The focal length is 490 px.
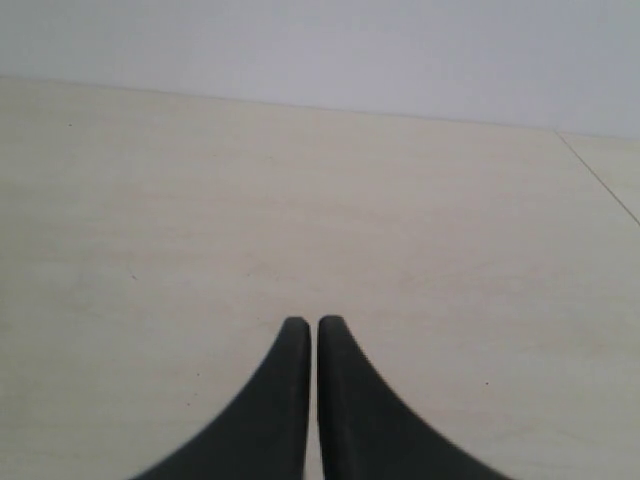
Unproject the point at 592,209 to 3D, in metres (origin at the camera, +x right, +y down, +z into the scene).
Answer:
(0.296, -0.011, 0.537)

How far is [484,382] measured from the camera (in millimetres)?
329

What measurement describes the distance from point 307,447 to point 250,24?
0.618 meters

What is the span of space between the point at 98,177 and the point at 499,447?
1.334 ft

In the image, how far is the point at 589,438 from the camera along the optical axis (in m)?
0.303

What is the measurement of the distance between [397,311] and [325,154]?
0.827ft

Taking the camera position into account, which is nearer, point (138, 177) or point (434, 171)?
point (138, 177)

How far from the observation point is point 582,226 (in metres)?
0.505

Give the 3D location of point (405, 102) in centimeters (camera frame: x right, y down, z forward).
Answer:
(12.0, -16.3, 68.5)

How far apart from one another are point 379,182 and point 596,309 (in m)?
0.234

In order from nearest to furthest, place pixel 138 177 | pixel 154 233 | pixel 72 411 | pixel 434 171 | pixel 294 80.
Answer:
pixel 72 411 < pixel 154 233 < pixel 138 177 < pixel 434 171 < pixel 294 80

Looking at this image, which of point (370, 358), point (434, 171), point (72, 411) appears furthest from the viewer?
point (434, 171)

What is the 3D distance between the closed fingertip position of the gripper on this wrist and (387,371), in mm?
223

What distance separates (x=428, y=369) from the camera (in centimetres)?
33.2

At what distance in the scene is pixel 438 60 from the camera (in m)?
0.649

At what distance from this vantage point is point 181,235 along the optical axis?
0.418 m

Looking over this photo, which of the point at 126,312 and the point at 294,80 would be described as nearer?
the point at 126,312

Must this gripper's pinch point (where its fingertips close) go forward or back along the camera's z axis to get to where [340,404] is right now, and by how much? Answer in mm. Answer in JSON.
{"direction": "back", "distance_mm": 41}

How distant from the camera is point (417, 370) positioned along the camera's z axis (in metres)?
0.330

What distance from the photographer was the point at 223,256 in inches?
15.86

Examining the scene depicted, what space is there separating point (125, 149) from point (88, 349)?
27.1cm

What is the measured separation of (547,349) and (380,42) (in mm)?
429

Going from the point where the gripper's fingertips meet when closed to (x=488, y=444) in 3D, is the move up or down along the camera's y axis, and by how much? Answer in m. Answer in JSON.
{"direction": "down", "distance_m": 0.100}

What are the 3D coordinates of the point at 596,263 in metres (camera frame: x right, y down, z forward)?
(0.254, 0.040, 0.455)

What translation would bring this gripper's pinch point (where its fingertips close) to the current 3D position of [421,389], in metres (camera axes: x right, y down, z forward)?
(0.067, 0.077, 0.198)

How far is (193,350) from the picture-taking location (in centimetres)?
32.4
